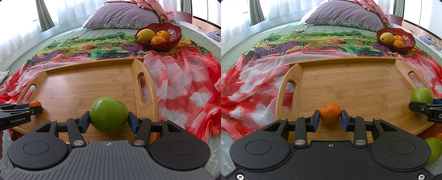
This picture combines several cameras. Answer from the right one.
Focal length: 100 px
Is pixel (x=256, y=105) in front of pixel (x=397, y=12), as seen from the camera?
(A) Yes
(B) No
(A) Yes
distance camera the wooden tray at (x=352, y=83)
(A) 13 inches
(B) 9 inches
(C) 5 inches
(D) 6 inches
(B) 9 inches
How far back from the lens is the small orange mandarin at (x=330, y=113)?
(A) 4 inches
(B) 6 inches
(B) 6 inches
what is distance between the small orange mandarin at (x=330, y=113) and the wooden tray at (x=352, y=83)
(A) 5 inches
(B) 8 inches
(A) 5 inches
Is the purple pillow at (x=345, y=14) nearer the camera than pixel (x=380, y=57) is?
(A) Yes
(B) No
(B) No
